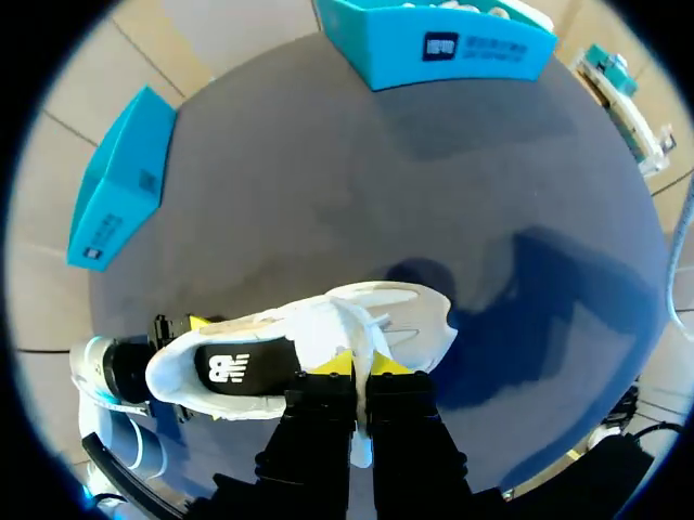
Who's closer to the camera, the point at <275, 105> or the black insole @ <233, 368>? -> black insole @ <233, 368>
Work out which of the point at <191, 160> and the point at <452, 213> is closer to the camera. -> point at <452, 213>
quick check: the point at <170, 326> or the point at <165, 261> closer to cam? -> point at <170, 326>
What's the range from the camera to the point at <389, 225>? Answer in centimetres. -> 23.2
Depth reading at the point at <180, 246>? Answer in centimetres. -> 26.2
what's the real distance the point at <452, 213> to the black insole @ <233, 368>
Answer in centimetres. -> 27.9
